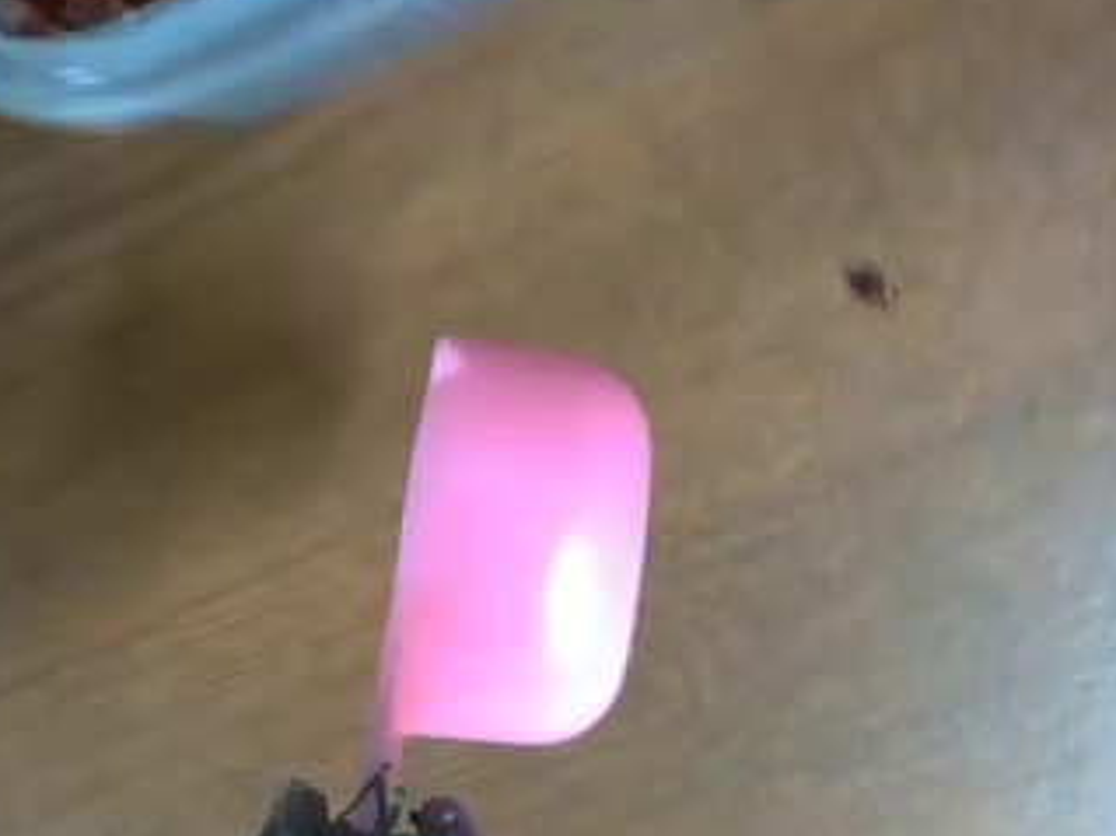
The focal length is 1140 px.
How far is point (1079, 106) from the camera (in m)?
0.198
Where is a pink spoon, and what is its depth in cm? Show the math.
Pixel: (530, 466)
Opposite edges: (493, 740), (552, 353)
Apparent span = sqrt((552 - 493)**2 + (740 - 353)**2) = 391 px
Actual span ~ 4.2 cm
Distance = focal length * actual span / apparent span = 1140 * 4.2 / 391 = 12.2 cm
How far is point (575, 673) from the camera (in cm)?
11.8
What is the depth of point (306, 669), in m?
0.228
